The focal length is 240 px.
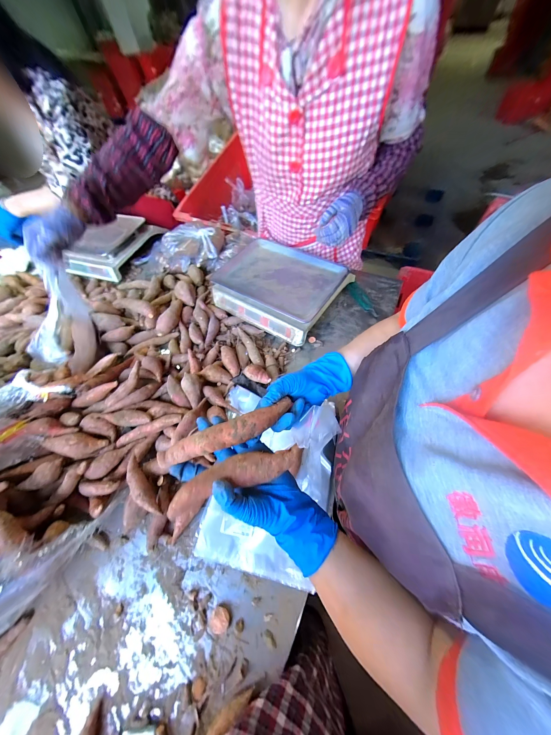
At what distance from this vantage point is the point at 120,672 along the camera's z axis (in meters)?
0.368

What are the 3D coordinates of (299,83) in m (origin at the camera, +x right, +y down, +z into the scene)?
(0.047, -0.554, 0.464)

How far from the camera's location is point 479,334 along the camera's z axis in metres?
0.182

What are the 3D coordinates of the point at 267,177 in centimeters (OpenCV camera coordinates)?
(-2.0, -49.7, 62.2)

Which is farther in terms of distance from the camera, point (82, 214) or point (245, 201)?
point (245, 201)

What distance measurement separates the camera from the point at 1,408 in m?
0.438

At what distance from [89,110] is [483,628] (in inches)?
55.08

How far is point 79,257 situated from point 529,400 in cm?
118.8

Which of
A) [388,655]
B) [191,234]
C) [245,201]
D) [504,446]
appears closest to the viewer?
[504,446]

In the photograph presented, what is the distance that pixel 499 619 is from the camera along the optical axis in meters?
0.129

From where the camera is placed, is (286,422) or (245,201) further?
(245,201)

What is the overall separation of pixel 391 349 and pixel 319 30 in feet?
1.920

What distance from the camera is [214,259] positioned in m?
0.826

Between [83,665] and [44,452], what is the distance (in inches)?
14.02

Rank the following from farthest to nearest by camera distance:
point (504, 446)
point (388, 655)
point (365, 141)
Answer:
point (365, 141) → point (388, 655) → point (504, 446)

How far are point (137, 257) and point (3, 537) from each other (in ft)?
2.998

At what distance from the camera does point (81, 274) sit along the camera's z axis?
900 millimetres

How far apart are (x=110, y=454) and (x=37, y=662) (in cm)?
31.8

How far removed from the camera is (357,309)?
732 millimetres

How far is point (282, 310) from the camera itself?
0.614 meters

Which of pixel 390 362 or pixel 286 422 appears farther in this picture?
pixel 286 422

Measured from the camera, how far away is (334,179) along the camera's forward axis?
0.571 metres

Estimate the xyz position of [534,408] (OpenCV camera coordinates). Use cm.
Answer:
(16.5, 2.6, 15.1)
